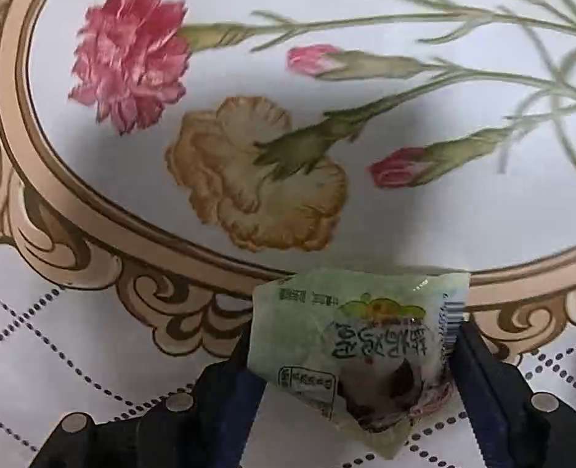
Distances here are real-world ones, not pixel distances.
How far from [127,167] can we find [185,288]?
0.041m

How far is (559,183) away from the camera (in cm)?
8.7

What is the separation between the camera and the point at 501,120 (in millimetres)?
86

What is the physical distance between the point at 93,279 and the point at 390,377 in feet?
0.330

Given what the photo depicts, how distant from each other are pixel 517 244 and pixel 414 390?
0.168 ft

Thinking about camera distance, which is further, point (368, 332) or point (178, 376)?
point (178, 376)

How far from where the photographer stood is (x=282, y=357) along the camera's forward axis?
0.098 metres

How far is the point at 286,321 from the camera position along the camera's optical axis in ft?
0.322

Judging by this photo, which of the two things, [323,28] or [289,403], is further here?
[289,403]

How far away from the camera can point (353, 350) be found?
0.315 ft

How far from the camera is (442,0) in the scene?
0.265 ft

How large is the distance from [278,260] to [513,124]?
76 mm

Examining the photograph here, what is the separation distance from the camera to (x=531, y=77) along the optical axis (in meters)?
0.082

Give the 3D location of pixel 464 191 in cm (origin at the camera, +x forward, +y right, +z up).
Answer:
(9.2, 4.7, 1.1)

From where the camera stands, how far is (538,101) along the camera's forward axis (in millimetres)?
83

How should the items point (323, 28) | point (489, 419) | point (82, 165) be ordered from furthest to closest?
point (82, 165) → point (323, 28) → point (489, 419)

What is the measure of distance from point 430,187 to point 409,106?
2.2cm

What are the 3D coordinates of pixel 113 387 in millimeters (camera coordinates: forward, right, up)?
(125, -69, -57)

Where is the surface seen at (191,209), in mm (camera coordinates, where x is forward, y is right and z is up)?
(106, -28, 7)

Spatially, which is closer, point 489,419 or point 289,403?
point 489,419

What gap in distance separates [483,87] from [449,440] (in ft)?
0.377

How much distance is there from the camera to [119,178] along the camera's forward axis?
0.108 m

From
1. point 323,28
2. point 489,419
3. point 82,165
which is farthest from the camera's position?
point 82,165
